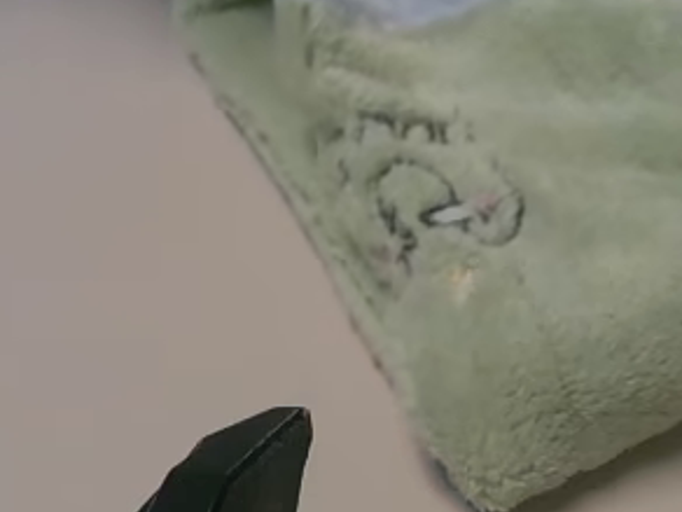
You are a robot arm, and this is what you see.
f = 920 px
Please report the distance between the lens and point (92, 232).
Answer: 231 mm
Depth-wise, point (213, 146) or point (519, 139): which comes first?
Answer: Point (519, 139)
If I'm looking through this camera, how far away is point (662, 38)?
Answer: 220 mm
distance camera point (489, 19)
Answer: 240 mm
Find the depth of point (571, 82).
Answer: 225 mm
